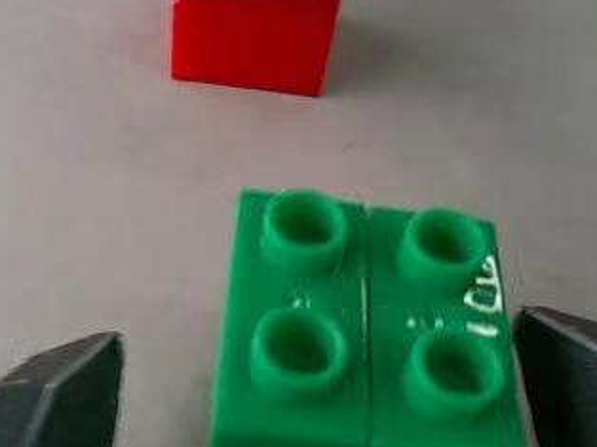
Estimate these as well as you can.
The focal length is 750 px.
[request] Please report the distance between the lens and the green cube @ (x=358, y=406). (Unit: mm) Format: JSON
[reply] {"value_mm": 77}
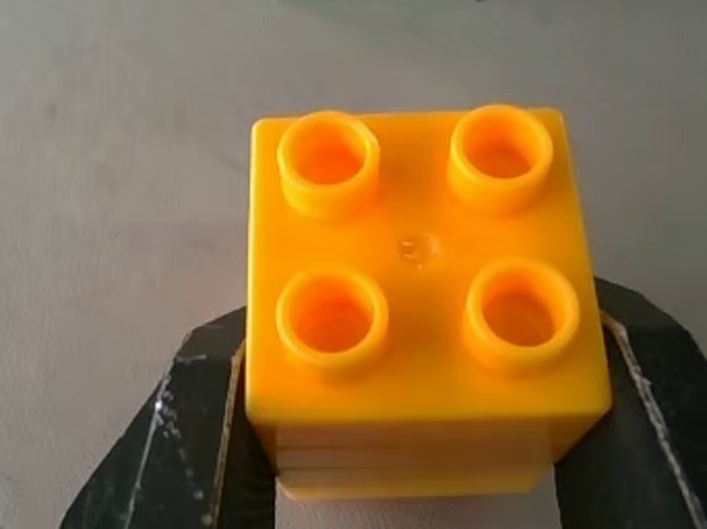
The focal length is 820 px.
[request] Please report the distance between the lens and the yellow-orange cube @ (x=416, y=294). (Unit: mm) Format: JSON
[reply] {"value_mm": 76}
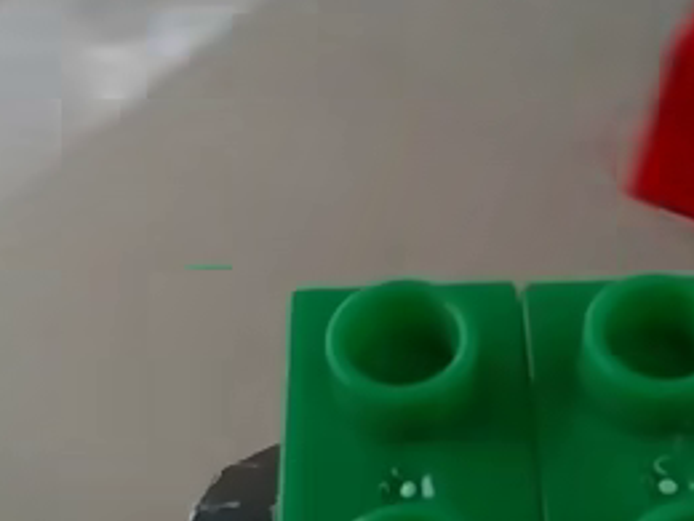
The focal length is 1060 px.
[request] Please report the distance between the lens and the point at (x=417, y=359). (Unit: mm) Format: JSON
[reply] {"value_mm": 76}
